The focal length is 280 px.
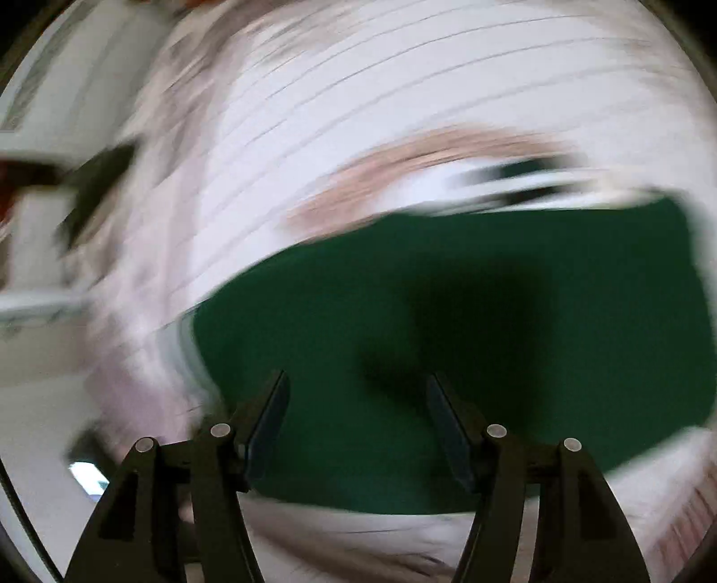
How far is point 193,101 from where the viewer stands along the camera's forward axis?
31.7 centimetres

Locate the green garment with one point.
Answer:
[471, 314]

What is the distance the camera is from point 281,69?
0.841ft
